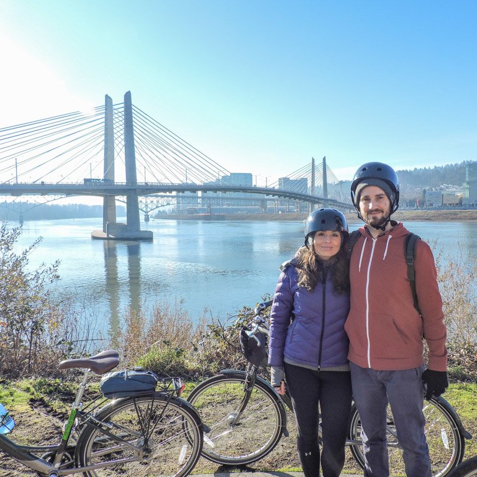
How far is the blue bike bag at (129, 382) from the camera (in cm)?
196.5
